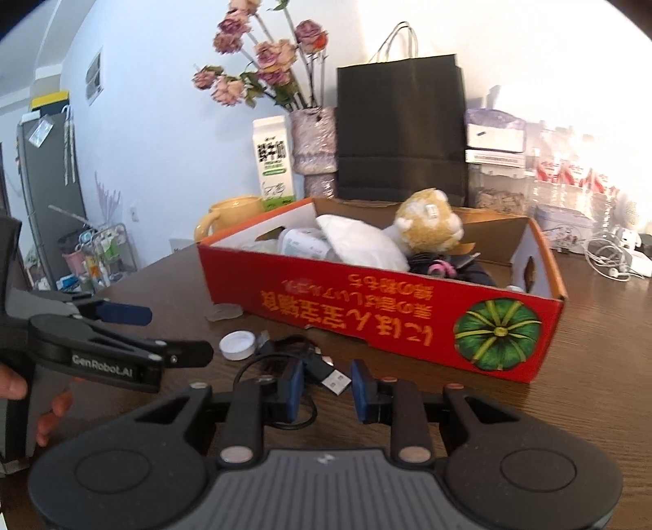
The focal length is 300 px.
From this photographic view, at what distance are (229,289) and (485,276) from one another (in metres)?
0.251

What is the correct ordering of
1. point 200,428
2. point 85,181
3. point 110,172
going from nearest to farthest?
point 200,428 < point 110,172 < point 85,181

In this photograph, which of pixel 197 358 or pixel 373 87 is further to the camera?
pixel 373 87

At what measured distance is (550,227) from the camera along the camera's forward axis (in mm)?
394

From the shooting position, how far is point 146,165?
1168mm

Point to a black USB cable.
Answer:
[326,373]

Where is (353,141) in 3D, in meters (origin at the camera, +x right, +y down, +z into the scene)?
(0.053, -0.305, 0.549)

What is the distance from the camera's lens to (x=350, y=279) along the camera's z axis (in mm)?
214

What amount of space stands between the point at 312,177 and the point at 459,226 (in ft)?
1.475

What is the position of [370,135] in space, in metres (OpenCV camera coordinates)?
(0.084, -0.307, 0.527)

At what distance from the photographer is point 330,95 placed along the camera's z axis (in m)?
0.603

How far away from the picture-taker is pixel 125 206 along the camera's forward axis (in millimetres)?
1448

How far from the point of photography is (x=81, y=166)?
1734 mm

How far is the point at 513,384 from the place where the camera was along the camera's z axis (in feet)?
0.594

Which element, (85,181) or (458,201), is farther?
(85,181)

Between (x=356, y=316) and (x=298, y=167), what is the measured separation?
1.631 ft

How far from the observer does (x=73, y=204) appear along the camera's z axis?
188.3 centimetres

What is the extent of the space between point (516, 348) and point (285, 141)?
1.932ft
